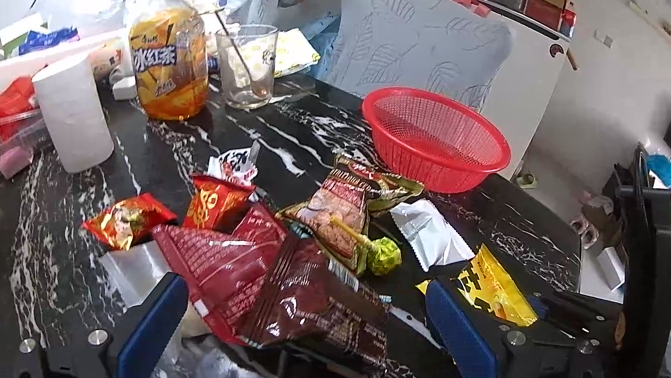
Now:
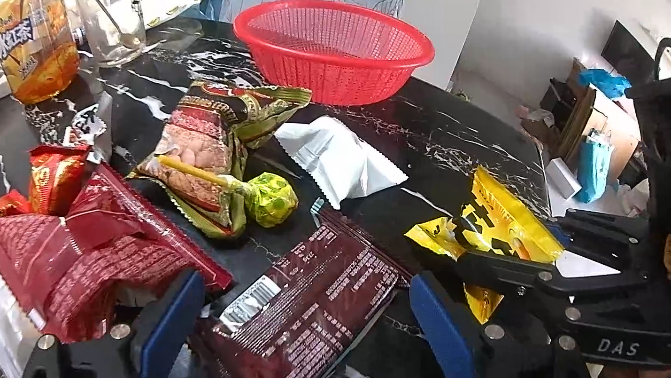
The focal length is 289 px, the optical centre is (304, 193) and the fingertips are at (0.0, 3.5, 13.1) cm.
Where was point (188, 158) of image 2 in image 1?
[338, 218]
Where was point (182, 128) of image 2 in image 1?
[334, 194]
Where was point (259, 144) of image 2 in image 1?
[379, 215]
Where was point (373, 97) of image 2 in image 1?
[459, 188]
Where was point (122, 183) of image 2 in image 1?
[278, 222]
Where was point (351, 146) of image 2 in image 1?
[441, 227]
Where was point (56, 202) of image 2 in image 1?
[218, 223]
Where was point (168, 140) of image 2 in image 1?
[322, 201]
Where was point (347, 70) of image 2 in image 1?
[446, 169]
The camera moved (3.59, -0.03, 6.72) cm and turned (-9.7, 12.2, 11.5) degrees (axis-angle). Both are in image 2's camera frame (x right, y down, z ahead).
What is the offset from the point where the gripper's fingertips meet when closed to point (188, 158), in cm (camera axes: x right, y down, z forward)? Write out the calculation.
In image 1: (338, 218)
Lens distortion: too large to triangulate
Estimated depth ≈ 13.1 cm
Right of the camera ≈ -5.6 cm
Down from the camera ≈ -1.7 cm
From the fingertips = (right, down, depth) - fingertips = (-5.6, -1.7, 13.1) - (0.0, 3.5, 13.1) = (-5.6, -5.2, 0.0) cm
Is that point where the fingertips would close? no
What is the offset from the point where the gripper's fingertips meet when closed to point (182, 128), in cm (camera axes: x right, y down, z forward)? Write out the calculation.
In image 1: (334, 194)
Lens distortion: too large to triangulate
Estimated depth ≈ 13.4 cm
Right of the camera ≈ -6.2 cm
Down from the camera ≈ -3.3 cm
From the fingertips = (right, down, depth) - fingertips = (-6.2, -3.3, 13.4) - (0.0, 3.5, 13.1) = (-6.2, -6.8, 0.3) cm
Is that point where the fingertips would close? no
